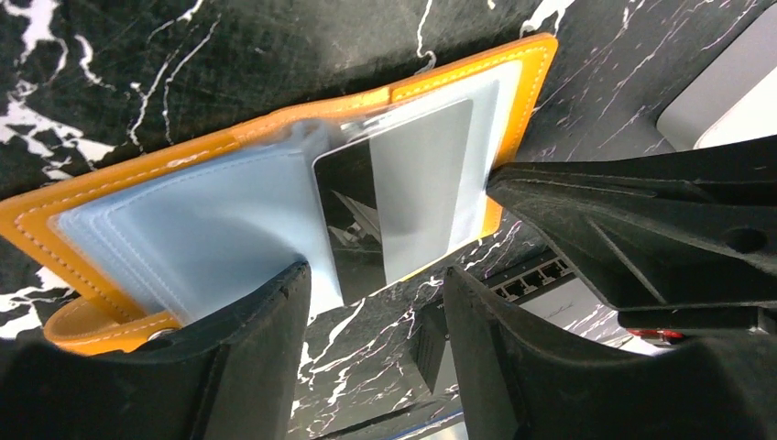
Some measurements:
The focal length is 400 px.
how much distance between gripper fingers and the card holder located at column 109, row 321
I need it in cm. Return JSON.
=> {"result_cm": 8.7}
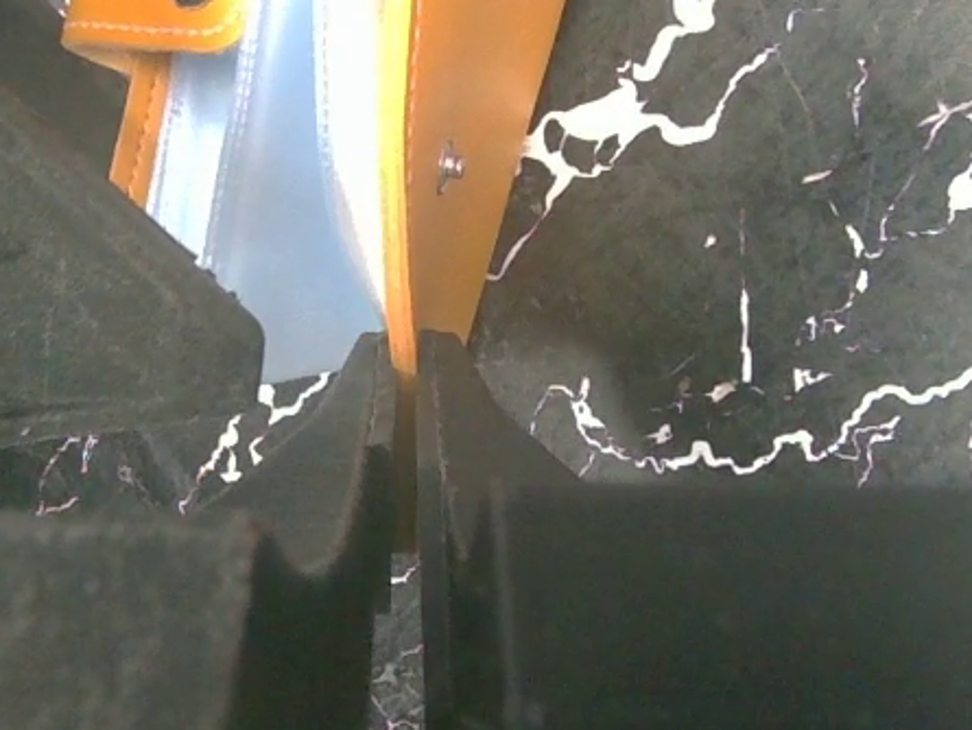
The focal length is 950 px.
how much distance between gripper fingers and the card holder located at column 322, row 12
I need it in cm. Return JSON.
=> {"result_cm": 5.4}
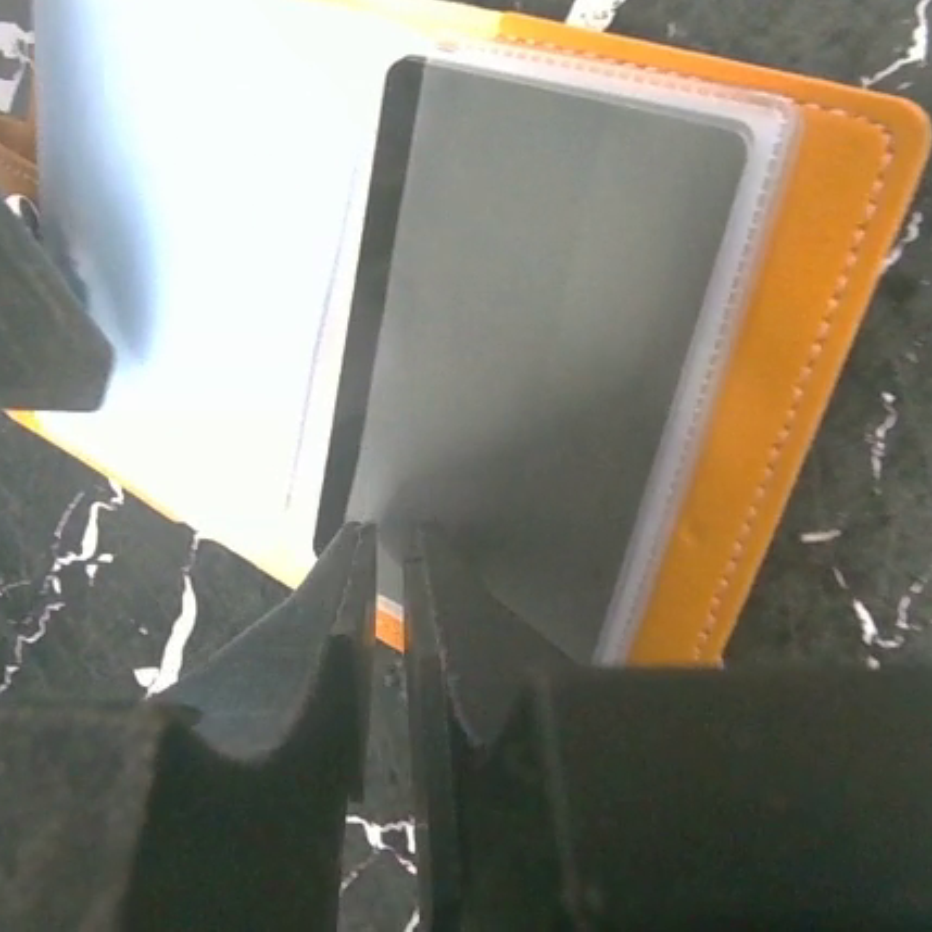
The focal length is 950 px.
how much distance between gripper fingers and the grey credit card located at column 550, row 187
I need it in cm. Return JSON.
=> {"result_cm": 5.9}
